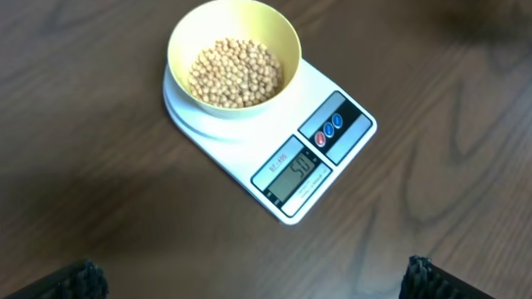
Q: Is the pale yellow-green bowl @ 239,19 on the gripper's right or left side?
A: Easy: left.
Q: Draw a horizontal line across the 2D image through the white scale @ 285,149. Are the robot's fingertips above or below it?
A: The robot's fingertips appear below the white scale @ 285,149 in the 2D image.
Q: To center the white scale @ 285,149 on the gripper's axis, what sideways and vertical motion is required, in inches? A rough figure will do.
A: It's 1 inch right and 2 inches down.
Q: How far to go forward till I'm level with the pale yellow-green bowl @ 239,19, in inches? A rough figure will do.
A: That'd be 11 inches.
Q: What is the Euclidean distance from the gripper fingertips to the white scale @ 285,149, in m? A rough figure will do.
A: My estimate: 0.23 metres.
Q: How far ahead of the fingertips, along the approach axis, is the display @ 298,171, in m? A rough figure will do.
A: Approximately 0.21 metres.
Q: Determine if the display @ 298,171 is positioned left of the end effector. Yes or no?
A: no
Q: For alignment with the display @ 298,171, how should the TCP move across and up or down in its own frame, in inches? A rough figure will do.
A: Go 2 inches right and 3 inches down.
